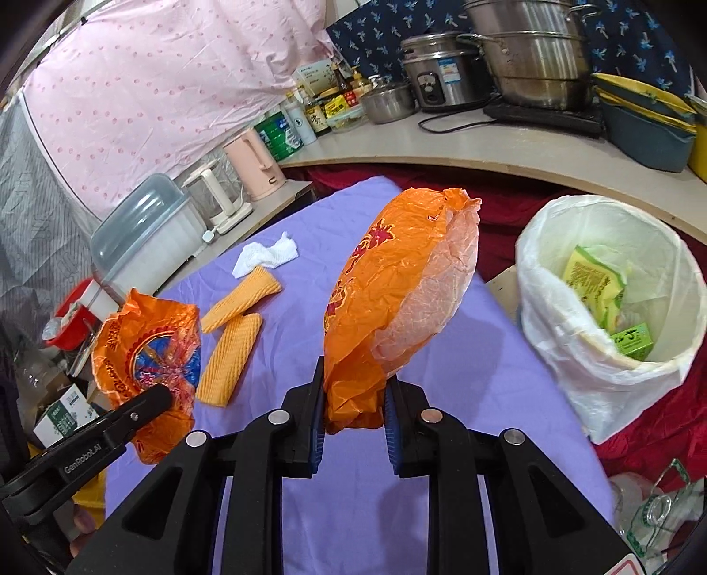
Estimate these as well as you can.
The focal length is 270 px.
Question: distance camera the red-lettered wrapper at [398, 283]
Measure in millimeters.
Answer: 96

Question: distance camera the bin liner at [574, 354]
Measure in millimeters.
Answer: 164

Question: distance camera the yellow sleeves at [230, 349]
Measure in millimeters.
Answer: 328

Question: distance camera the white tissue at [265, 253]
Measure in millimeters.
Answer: 456

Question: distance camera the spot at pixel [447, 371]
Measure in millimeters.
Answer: 224

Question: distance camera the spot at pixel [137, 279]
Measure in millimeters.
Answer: 642

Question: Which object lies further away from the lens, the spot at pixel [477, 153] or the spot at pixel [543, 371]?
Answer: spot at pixel [477, 153]

